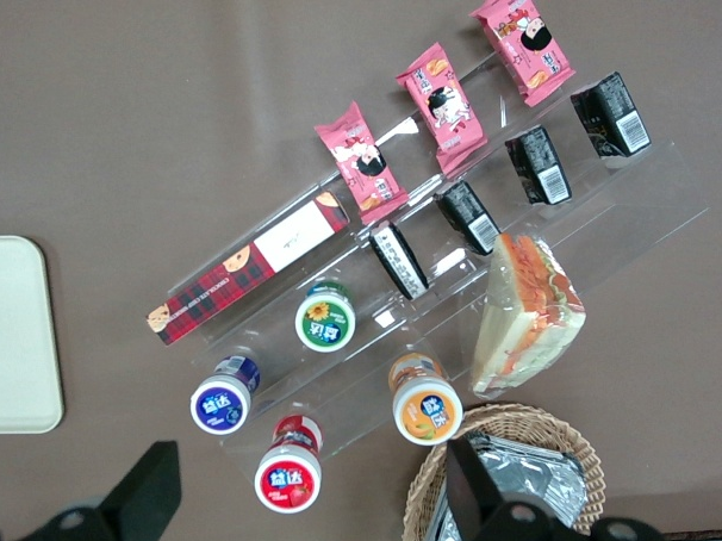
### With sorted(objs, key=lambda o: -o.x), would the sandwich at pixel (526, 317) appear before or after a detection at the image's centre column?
before

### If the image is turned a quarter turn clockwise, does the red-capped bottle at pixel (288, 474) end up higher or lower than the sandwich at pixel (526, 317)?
higher

